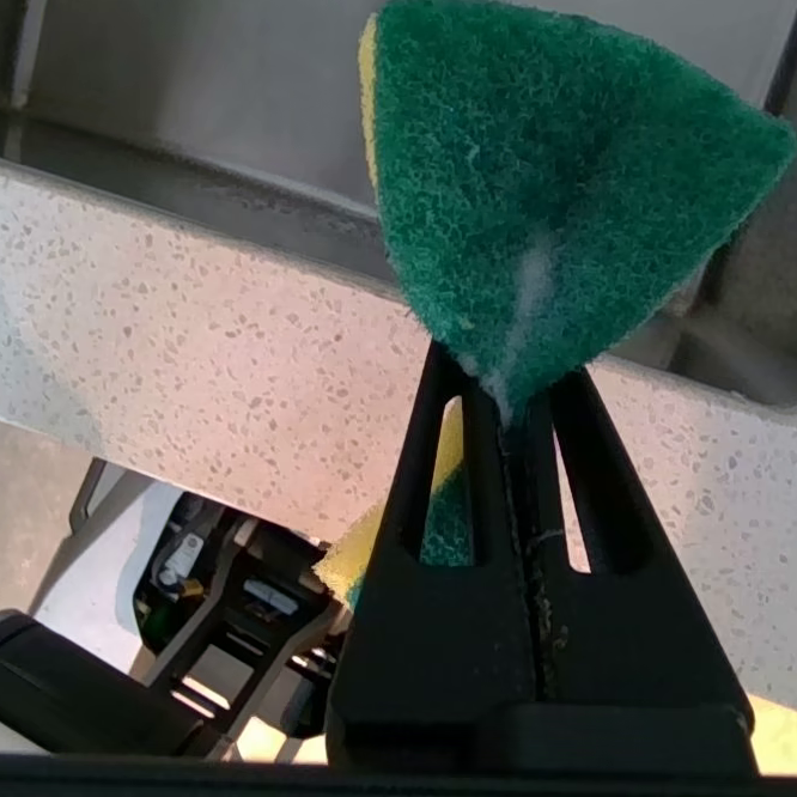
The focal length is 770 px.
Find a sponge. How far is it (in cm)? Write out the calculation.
Position in the image: (549, 174)
Edges: (393, 267), (657, 44)
Size in the image = √((657 − 393)² + (267 − 44)²) = 346 px
True size ≈ 4.6 cm
Depth = focal length × true size ÷ size in the image = 770 × 4.6 ÷ 346 = 10.2 cm
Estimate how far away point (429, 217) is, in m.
0.101
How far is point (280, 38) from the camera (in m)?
0.487
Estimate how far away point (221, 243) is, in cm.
29.2
